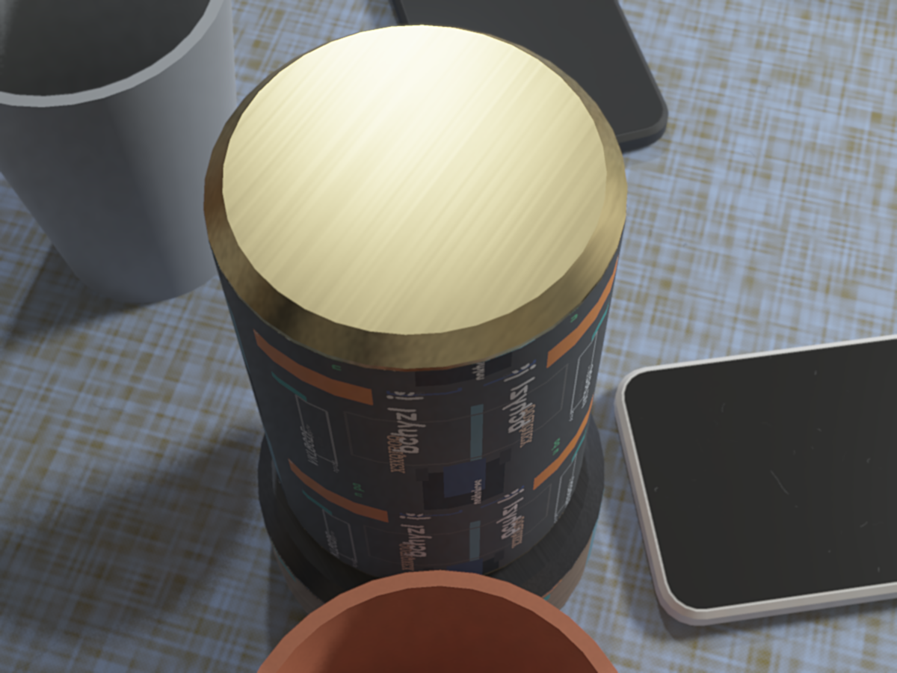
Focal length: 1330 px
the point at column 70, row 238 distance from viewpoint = 14.0 inches
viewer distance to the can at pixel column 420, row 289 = 8.5 inches
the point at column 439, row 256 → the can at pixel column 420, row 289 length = 0.3 inches
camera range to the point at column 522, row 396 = 9.2 inches
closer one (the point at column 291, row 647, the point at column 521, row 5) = the point at column 291, row 647
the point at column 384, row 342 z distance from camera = 8.4 inches
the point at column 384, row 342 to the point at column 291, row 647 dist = 2.5 inches
